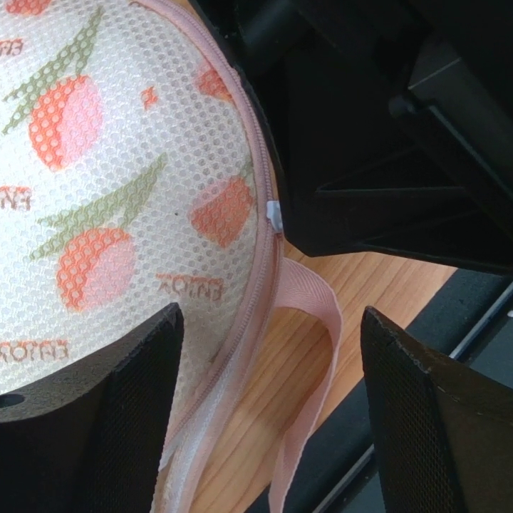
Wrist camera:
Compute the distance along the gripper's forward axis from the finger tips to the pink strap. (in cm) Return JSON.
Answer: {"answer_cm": 3.1}
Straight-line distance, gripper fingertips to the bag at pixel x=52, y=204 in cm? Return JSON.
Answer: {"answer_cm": 7.8}
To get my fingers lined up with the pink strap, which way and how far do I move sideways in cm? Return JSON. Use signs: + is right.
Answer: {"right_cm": 1.4}
